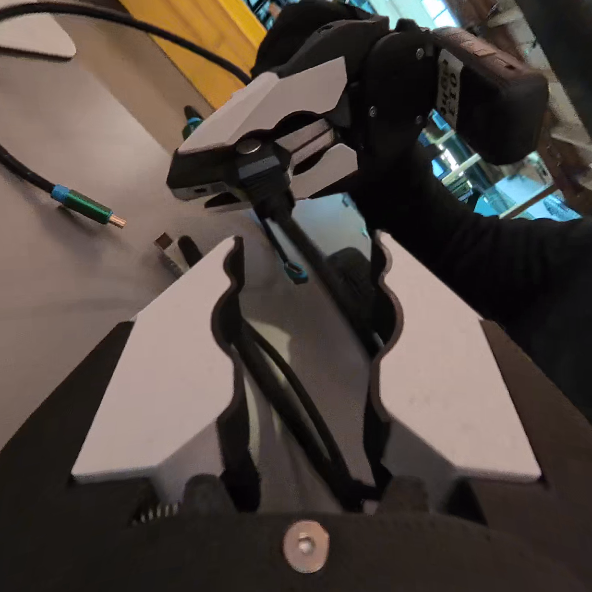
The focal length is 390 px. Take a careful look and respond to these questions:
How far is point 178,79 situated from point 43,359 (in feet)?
1.494

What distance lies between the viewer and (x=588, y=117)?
3.750 m

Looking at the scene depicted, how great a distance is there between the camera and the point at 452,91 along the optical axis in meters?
0.215

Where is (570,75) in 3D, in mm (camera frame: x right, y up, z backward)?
(2702, 2190, -3590)

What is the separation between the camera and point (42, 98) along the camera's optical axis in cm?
28.1

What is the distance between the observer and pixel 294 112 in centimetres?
20.7

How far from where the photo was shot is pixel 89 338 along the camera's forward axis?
20.9 cm

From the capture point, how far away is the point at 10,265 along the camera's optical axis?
0.650 feet

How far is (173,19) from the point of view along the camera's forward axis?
488 millimetres

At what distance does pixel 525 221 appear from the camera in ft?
1.612

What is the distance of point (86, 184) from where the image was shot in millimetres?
268

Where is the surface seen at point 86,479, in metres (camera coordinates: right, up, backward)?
(-0.033, -0.028, -0.063)

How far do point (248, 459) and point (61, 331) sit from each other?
12.8 cm

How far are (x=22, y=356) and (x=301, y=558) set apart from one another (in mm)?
176

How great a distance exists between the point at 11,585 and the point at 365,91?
240 millimetres

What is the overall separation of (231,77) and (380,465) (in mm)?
502

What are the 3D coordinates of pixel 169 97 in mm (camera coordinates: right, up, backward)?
(-149, 238, -452)
